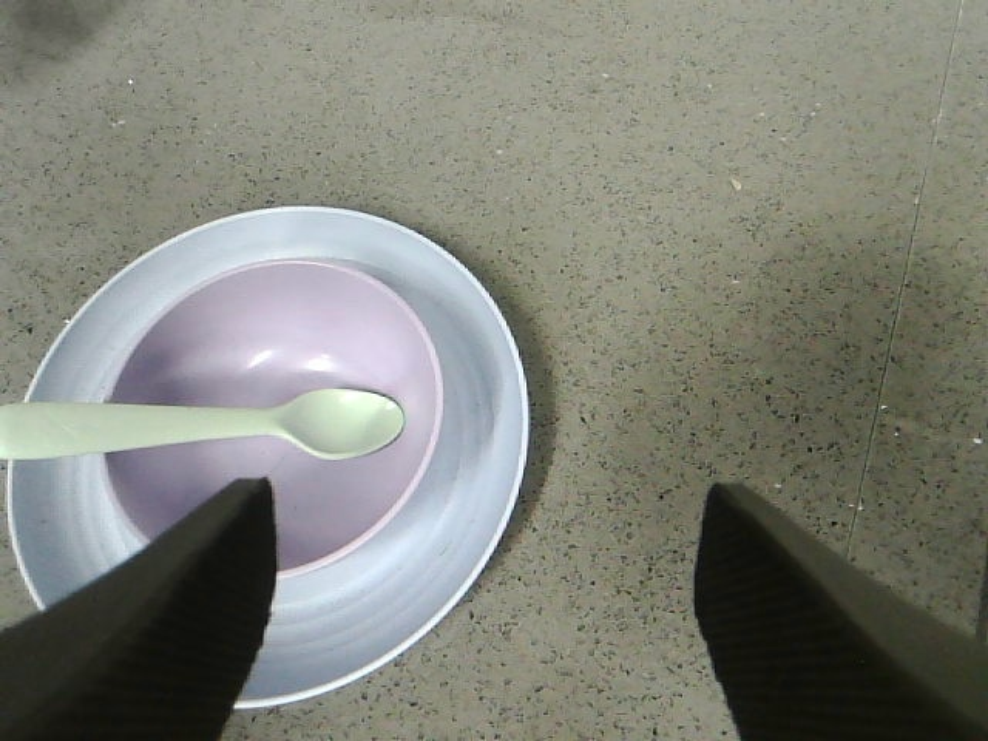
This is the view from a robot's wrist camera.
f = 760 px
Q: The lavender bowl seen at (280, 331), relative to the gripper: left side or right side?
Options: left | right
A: left
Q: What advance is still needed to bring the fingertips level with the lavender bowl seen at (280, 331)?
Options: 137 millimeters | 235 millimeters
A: 235 millimeters
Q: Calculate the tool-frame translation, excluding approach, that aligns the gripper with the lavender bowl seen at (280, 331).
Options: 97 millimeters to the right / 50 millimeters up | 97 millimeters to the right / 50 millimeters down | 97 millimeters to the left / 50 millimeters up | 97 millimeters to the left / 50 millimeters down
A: 97 millimeters to the left / 50 millimeters down
